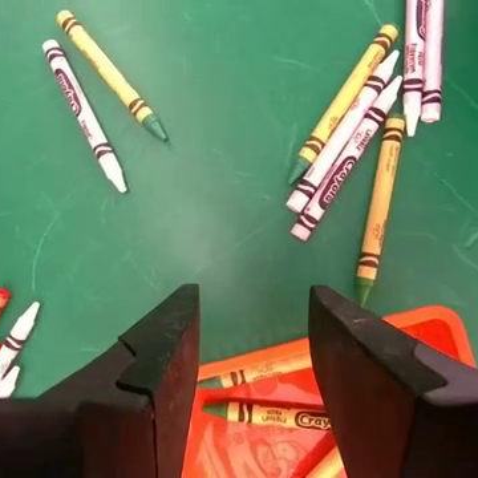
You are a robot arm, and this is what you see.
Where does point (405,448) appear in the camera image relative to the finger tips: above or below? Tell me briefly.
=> Point (405,448) appears below the finger tips in the camera image.
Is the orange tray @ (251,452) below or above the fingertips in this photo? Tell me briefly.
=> The orange tray @ (251,452) appears below the fingertips in the photo.
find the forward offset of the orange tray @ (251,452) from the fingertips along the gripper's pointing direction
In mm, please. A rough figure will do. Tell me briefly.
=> I'd say 60mm.
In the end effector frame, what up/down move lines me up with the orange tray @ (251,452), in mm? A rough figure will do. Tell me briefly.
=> Should be 113mm down.
